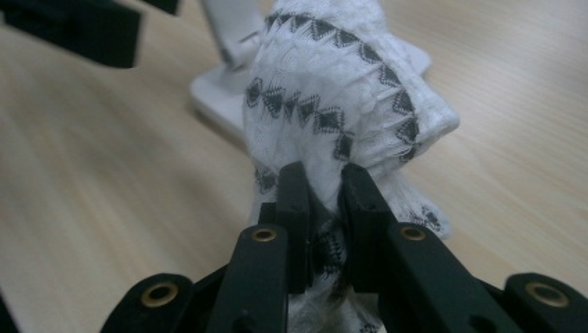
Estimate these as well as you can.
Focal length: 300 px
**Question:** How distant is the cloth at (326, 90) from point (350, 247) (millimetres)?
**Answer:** approximately 47 mm

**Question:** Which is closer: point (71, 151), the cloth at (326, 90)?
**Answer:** the cloth at (326, 90)

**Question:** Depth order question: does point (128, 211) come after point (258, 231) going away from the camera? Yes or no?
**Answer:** yes

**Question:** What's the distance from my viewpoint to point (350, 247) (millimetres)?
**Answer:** approximately 77 mm

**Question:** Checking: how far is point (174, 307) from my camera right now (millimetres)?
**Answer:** approximately 52 mm

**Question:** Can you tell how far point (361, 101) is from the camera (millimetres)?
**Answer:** approximately 90 mm

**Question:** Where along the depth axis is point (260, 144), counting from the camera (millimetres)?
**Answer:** approximately 105 mm

